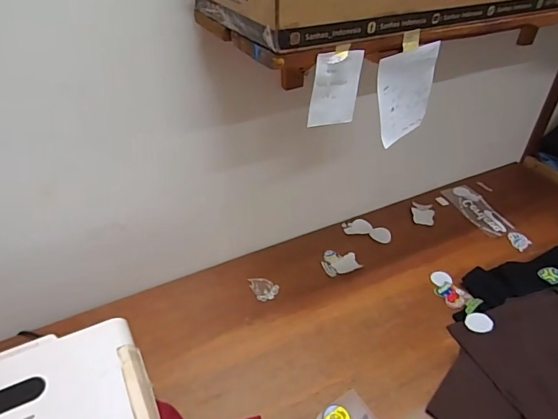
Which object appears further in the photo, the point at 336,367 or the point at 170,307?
the point at 170,307

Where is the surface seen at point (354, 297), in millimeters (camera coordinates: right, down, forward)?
(193, 224, 1074)

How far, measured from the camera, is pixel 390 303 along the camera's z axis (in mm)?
1055

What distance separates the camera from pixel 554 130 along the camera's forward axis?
1.512 metres

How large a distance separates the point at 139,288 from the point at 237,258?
27.9cm

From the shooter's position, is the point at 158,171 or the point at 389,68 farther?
the point at 158,171

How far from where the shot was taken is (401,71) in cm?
64.2

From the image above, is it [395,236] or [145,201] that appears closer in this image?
[145,201]

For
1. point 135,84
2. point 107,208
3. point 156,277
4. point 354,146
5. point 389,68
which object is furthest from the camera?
point 354,146

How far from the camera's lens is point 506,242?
1251 millimetres

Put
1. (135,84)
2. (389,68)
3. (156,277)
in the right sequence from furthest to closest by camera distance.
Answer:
(156,277), (135,84), (389,68)

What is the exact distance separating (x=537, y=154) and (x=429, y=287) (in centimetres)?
84.3

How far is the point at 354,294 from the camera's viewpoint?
42.54 inches

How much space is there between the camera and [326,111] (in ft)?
2.000

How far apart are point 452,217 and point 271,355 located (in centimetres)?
75.9

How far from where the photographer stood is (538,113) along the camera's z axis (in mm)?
1497

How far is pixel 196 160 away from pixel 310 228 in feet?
1.371

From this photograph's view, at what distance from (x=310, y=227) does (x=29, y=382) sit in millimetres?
805

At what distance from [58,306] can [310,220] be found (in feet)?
2.369

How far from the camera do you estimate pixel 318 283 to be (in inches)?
43.74

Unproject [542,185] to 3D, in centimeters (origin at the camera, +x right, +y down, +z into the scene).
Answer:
(91.0, -8.3, 145.6)

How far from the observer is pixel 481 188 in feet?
4.743

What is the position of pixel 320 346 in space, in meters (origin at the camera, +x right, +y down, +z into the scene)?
(0.093, 0.310, 0.953)
